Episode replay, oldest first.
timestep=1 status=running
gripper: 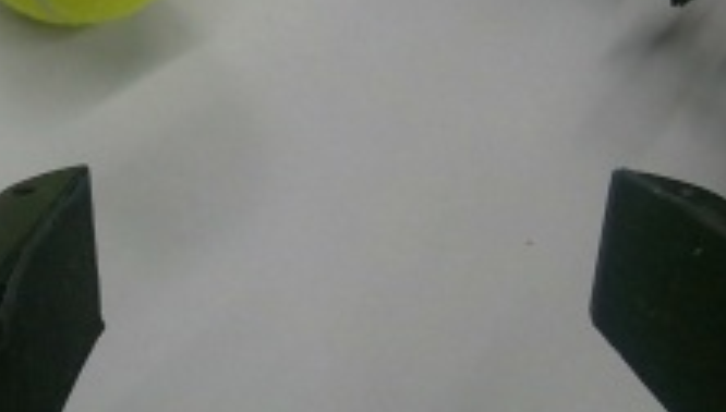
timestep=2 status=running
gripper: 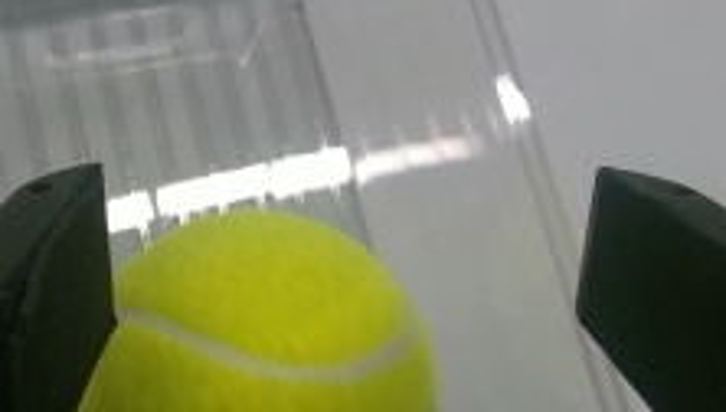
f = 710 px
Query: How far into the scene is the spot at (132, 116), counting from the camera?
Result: 6.9 inches
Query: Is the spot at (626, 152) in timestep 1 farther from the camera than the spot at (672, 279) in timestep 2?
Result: yes
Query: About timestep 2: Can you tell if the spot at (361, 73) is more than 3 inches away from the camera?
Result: yes
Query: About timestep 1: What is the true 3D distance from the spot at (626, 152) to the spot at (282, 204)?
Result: 6.0 inches
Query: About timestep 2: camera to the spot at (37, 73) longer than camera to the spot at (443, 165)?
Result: no
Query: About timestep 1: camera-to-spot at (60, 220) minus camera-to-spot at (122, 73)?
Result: -4.9 inches
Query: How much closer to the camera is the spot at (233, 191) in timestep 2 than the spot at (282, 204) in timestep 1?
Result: 1.3 inches
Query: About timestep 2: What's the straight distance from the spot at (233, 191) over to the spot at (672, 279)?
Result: 4.5 inches
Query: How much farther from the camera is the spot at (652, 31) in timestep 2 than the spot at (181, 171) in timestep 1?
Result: 1.5 inches
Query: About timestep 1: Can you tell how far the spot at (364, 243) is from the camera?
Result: 8.7 inches
